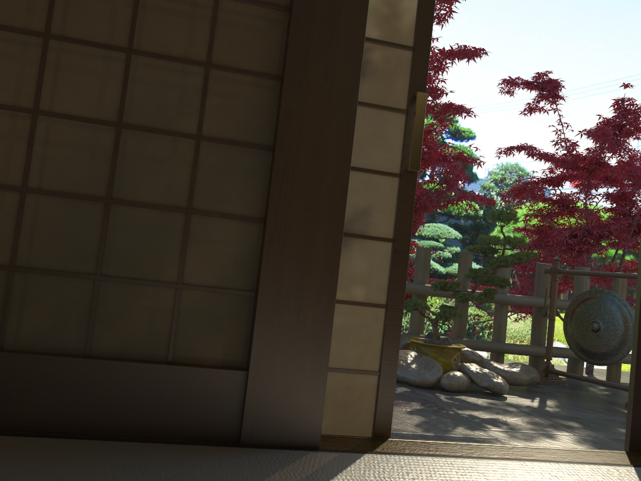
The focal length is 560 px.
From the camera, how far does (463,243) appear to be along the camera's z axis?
8707mm

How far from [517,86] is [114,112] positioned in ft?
20.8

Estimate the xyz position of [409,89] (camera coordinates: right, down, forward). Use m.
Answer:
(0.34, -0.58, 2.14)

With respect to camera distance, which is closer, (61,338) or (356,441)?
(61,338)

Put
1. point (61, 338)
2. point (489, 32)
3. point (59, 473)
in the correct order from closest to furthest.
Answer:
1. point (59, 473)
2. point (61, 338)
3. point (489, 32)

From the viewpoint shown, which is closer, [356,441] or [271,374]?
[271,374]

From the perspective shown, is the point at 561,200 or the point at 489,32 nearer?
the point at 561,200

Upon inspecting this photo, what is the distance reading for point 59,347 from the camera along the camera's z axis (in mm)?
1751

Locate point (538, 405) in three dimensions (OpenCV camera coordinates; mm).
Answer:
(1400, 1061, 3572)

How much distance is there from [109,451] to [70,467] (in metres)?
0.15

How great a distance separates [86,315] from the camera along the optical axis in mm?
1772

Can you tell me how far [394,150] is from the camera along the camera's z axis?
2124mm

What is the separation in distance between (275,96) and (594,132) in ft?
15.2

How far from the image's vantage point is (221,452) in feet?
5.44

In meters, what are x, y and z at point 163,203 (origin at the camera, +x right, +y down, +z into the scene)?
(-0.52, -0.12, 1.83)

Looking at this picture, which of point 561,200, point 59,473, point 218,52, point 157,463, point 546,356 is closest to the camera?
point 59,473

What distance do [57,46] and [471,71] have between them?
808 centimetres

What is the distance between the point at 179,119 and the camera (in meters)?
1.86

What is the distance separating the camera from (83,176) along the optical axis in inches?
70.3

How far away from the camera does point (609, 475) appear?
1877 millimetres

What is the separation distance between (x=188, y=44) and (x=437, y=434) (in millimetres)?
1980

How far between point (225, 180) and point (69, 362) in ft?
2.47

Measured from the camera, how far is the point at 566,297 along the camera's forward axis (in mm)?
8550
